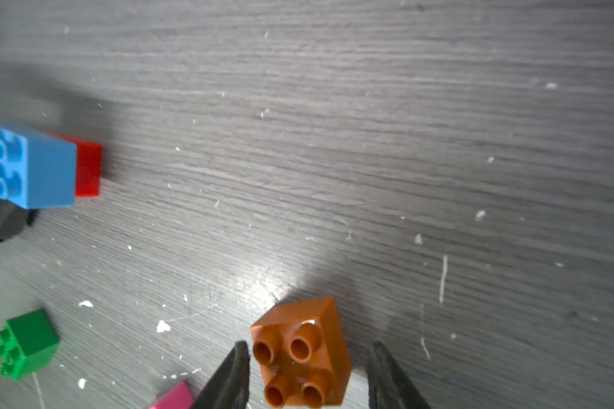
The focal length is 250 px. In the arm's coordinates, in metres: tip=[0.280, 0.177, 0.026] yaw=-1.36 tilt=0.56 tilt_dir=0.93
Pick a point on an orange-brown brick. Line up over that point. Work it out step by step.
Orange-brown brick: at (303, 363)
Going straight down, the gripper lands at: (316, 353)
Error right in the picture ≈ -0.004 m
Error up in the picture ≈ -0.002 m
Picture right, in the arm's axes = (cos(yaw), sin(yaw)) = (cos(-1.36), sin(-1.36)) = (0.209, -0.978)
Picture up, in the arm's axes = (-sin(yaw), cos(yaw)) = (0.978, 0.209)
Move = error right × picture right + error up × picture up = -0.004 × (0.209, -0.978) + (-0.002) × (0.978, 0.209) = (-0.003, 0.003) m
New position = tip + move = (0.280, 0.177) + (-0.003, 0.003) = (0.277, 0.180) m
Length of the move = √((-0.003)² + 0.003²) = 0.004 m
Lined up already (within 0.02 m)? 0.004 < 0.02, so yes
